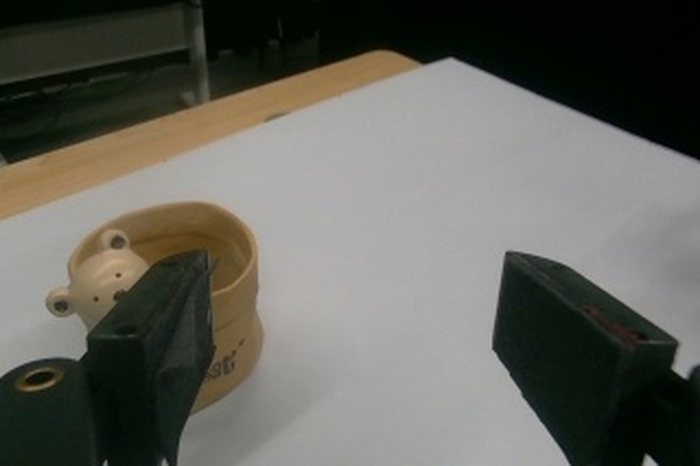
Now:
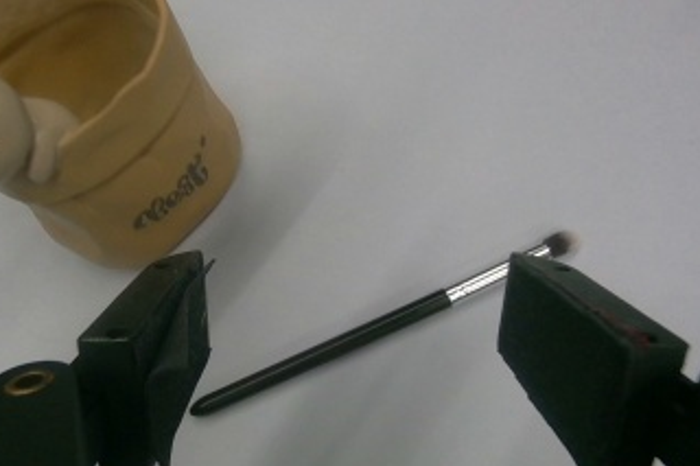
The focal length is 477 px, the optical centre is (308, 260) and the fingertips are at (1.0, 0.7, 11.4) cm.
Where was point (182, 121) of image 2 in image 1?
[236, 325]
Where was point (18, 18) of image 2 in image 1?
[153, 229]
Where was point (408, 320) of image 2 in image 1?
out of view
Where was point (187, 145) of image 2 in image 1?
[230, 342]
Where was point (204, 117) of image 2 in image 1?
[248, 327]
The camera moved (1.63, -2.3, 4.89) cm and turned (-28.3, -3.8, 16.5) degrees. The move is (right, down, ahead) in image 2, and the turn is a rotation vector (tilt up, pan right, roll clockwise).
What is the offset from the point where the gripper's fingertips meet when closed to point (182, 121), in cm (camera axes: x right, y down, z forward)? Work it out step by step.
Match in image 1: (236, 325)
Lens distortion: small
Corrected for the turn = (236, 325) rotated by (28.3, 3.8, -16.5) degrees = (253, 100)
Parallax in x = 253 - 182 = 71 px
Pixels from centre = 253 - 308 = -55 px
Depth = (focal length * move right - pixels from centre * move ahead) / parallax = (477 * 1.63 - (-55) * 4.89) / 71 = (777.51 - (-268.95)) / 71 = 1046.46 / 71 = 14.7 cm
Right of the camera = (x - centre x) * depth / focal length = (182 - 308) * 14.7 / 477 = -3.9 cm
Down from the camera = (y - centre y) * depth / focal length = (121 - 260) * 14.7 / 477 = -4.3 cm
From the fingertips = (right, down, depth) - fingertips = (-3.9, -4.3, 14.7) - (1.0, 0.7, 11.4) = (-4.9, -5.0, 3.3) cm
Would the fingertips close on that exact spot? no
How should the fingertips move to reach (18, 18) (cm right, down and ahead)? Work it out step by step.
Match in image 1: (153, 229)
Lens distortion: small
Corrected for the turn = (153, 229) rotated by (28.3, 3.8, -16.5) degrees = (128, 21)
Parallax in x = 128 - 18 = 110 px
Pixels from centre = 128 - 308 = -180 px
Depth = (focal length * move right - pixels from centre * move ahead) / parallax = (477 * 1.63 - (-180) * 4.89) / 110 = (777.51 - (-880.2)) / 110 = 1657.71 / 110 = 15.1 cm
Right of the camera ~ -9.3 cm
Down from the camera ~ -7.8 cm
From the fingertips = (right, down, depth) - fingertips = (-9.3, -7.8, 15.1) - (1.0, 0.7, 11.4) = (-10.3, -8.5, 3.7) cm
Would the fingertips close on that exact spot? no
